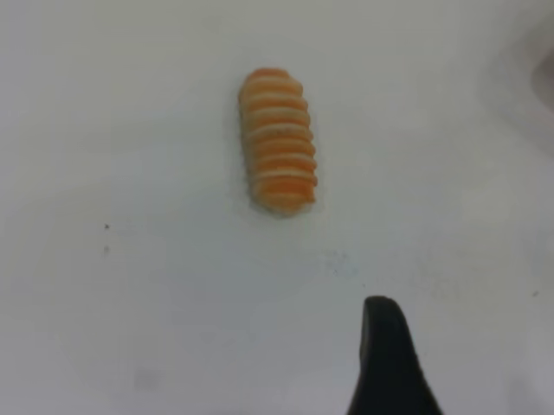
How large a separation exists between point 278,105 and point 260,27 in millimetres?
137

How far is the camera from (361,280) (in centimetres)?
45.5

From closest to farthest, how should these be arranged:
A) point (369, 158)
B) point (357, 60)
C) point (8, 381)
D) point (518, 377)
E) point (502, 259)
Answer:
point (8, 381) → point (518, 377) → point (502, 259) → point (369, 158) → point (357, 60)

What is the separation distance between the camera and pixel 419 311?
1.470 feet

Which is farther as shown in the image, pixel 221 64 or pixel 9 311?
pixel 221 64

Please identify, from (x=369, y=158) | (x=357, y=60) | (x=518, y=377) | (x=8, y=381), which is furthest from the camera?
(x=357, y=60)

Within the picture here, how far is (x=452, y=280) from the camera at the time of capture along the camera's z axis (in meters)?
0.462

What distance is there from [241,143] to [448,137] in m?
0.203

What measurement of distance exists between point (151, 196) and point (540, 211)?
1.172 feet

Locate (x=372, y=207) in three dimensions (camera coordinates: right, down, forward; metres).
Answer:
(0.082, -0.005, 0.485)

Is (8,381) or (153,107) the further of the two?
(153,107)

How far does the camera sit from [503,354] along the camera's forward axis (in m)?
0.438

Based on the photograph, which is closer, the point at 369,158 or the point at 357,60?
the point at 369,158

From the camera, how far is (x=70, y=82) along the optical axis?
1.705 feet

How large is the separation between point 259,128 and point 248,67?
0.105 meters

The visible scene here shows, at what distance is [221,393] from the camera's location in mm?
409

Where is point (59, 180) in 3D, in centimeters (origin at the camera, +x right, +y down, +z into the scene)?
(-19.9, -3.0, 47.5)

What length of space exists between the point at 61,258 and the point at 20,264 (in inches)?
1.28

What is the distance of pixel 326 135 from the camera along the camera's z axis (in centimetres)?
51.5

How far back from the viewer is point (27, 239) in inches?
17.70

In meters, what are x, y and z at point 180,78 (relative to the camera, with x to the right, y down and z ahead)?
(-0.102, -0.136, 0.531)

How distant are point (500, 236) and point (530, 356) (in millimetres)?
106

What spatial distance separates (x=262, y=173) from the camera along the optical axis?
0.449 metres
